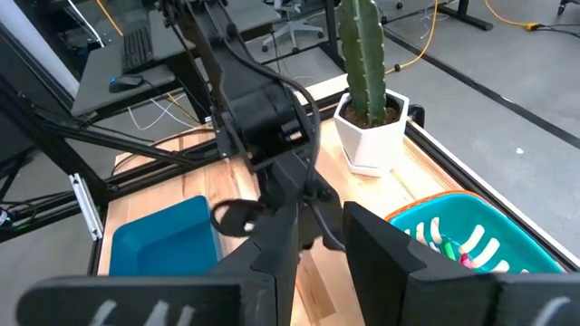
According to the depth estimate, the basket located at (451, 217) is forty-seven centimetres from the camera.
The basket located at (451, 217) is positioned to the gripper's right.
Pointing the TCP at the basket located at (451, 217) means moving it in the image down.
